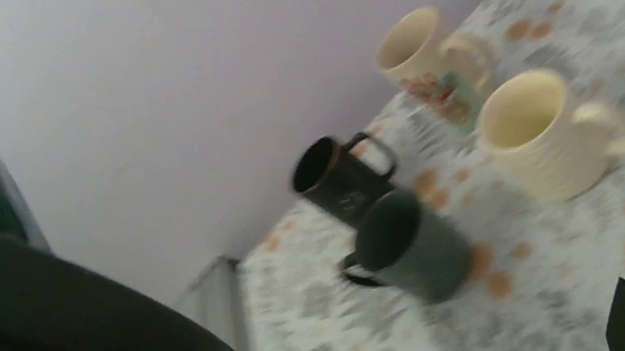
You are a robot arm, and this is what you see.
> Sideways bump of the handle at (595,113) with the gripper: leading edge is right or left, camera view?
right
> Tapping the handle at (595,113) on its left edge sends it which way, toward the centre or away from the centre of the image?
away from the centre
